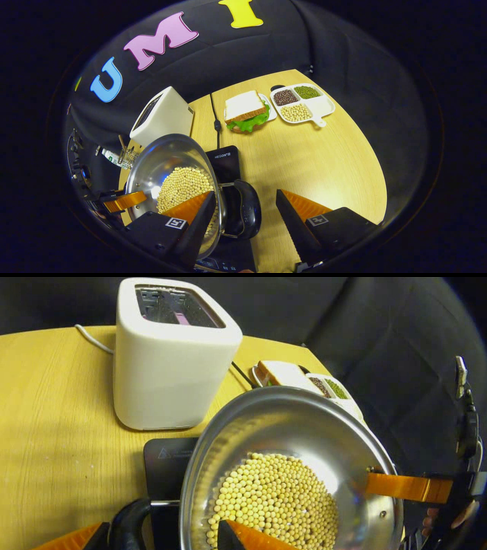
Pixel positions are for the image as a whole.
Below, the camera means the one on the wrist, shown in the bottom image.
How far back from the toaster @ (171, 358) is the surface at (172, 433) along the optical axis? I need it in centimeters. Return JSON.
Answer: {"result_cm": 10.0}
How far back from the surface at (95, 456) is the surface at (242, 372) along the optical axis? I need it in centimeters. Return JSON.
Answer: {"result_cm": 20.1}
How far back from the surface at (156, 379) is the surface at (147, 291) along the optical axis? I need it in centimeters. Return JSON.
Answer: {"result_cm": 5.3}
How far back from the surface at (72, 546) is the pot @ (290, 496) along the optical axis? I need it in centimeters. Return JSON.
Answer: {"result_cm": 15.0}
How far back from the cooktop @ (168, 469) is the surface at (330, 323) along the optical axis? I need it in centimeters. Return JSON.
Answer: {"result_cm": 65.1}
Please estimate how far the pot @ (290, 496) lies from the surface at (156, 379). I need it in centimeters. Return JSON.
Answer: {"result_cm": 19.5}
what's the real distance the toaster @ (171, 358) to the cooktop @ (168, 469)
I need it in centimeters. Return JSON.
Answer: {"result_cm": 11.8}
I want to know how far the surface at (242, 372) is from the surface at (95, 456). I need it in centimeters. Return JSON.
Answer: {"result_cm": 30.3}
